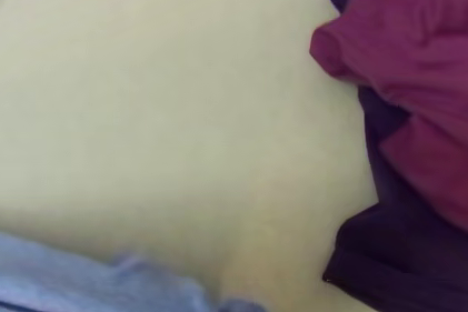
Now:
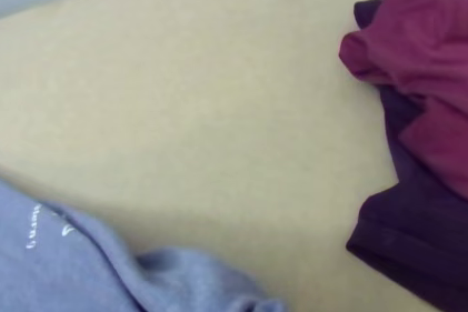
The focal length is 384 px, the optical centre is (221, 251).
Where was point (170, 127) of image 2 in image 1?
[128, 142]
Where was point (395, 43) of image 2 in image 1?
[375, 41]
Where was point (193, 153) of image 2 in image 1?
[155, 173]
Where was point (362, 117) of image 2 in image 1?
[339, 119]
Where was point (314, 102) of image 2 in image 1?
[284, 104]
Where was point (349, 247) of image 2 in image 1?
[326, 278]
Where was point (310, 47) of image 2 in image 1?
[278, 33]
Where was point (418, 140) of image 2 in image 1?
[401, 157]
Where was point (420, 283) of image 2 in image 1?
[399, 311]
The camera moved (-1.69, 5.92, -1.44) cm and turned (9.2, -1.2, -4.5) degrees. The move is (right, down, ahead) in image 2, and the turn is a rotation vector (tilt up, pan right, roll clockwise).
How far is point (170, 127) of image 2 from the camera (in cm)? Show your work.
In image 1: (128, 142)
Lens distortion: too large to triangulate
Estimated depth ≈ 29.5 cm
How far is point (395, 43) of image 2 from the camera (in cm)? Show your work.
In image 1: (375, 41)
Lens distortion: too large to triangulate
Estimated depth ≈ 21.7 cm
